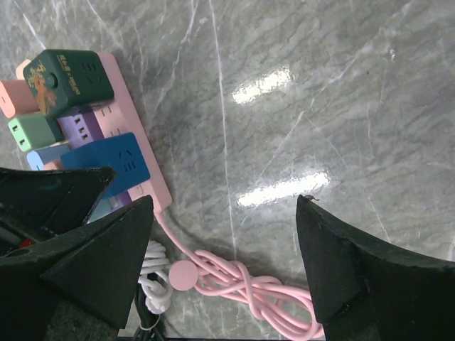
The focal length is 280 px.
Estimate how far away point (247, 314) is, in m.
0.38
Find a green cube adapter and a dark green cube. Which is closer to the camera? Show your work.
Green cube adapter: at (35, 131), depth ≈ 34.3 cm
Dark green cube: at (68, 81), depth ≈ 26.8 cm
Comparison: 26.8 < 34.3
Answer: dark green cube
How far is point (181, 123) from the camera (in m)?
0.32
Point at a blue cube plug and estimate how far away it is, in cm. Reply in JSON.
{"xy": [119, 153], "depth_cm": 29.8}
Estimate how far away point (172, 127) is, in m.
0.33
